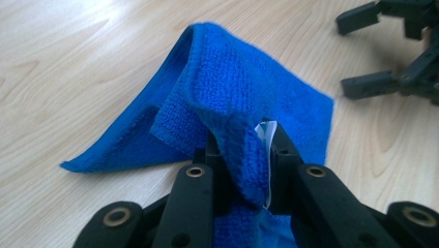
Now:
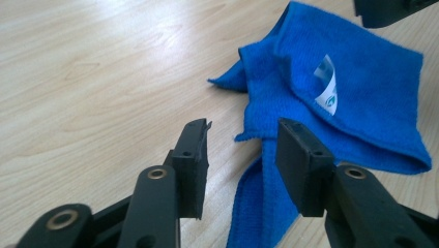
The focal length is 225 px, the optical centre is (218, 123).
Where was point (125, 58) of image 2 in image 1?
out of view
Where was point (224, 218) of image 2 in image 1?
out of view
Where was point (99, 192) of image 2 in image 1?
out of view
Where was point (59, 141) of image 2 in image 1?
out of view
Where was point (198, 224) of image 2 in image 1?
out of view
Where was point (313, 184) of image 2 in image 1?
on the gripper
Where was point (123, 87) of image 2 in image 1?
out of view
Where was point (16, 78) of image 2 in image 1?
out of view
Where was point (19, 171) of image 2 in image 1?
out of view
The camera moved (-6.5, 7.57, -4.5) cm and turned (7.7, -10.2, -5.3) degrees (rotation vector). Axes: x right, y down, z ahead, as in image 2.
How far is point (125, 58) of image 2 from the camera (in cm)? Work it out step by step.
Same point in image 1: out of view, so can't triangulate
Depth by eye ≈ 21.5 cm
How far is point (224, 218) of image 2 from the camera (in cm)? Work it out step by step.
Same point in image 1: out of view, so can't triangulate
Depth by eye ≈ 13.9 cm
